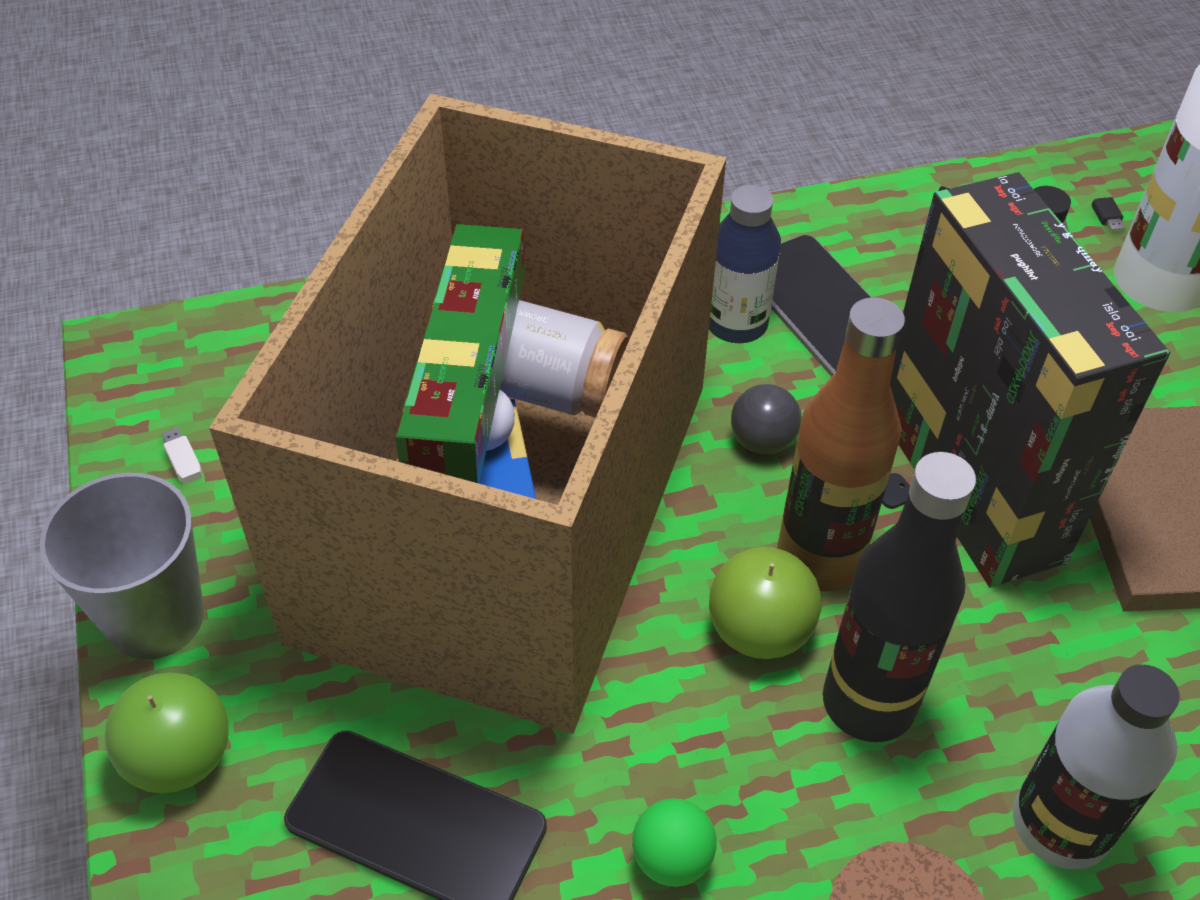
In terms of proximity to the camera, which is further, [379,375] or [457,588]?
[379,375]

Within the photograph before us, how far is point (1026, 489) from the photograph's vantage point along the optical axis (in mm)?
839

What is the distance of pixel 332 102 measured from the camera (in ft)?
7.567

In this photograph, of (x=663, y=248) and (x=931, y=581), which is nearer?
(x=931, y=581)

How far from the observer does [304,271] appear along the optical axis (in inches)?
80.72

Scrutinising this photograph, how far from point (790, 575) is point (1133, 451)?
0.969ft

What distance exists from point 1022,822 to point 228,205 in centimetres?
168.5

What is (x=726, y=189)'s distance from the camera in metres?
2.177

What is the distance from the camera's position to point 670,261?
79.8 cm

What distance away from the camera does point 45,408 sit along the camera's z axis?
1.877m

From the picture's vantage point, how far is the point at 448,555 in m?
0.736

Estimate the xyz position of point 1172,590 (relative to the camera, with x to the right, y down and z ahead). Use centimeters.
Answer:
(37.4, 9.2, 89.4)

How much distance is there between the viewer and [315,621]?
845mm

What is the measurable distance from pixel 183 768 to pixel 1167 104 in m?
2.100

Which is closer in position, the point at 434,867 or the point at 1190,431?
the point at 434,867

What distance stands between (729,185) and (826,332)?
1.175 metres

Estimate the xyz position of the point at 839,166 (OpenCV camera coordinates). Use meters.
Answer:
(0.387, -0.459, 2.215)
